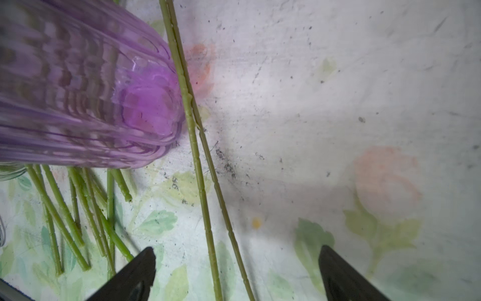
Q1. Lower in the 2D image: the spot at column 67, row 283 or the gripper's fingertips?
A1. In the 2D image, the spot at column 67, row 283 appears lower than the gripper's fingertips.

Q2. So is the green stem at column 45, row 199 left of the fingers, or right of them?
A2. Left.

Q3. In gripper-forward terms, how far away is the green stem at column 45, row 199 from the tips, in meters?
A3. Around 0.104 m to go.

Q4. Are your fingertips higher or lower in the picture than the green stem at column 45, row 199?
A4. The fingertips are lower in the picture.

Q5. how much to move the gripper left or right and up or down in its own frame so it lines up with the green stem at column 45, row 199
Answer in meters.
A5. Move the gripper 0.243 m left and 0.051 m down.

